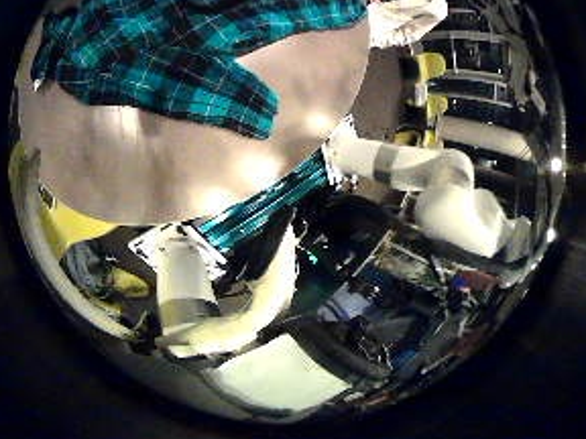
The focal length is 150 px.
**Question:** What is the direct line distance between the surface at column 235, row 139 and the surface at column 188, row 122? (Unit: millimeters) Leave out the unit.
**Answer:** 63

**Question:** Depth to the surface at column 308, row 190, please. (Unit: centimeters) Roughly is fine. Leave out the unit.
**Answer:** 39

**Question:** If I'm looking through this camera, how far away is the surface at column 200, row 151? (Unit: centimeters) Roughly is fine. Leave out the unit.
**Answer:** 15

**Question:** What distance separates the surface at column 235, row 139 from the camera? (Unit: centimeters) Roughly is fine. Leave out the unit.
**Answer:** 17

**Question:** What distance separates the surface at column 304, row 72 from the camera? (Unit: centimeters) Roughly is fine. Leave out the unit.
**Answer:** 16

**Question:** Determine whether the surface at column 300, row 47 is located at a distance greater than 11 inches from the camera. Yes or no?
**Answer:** No

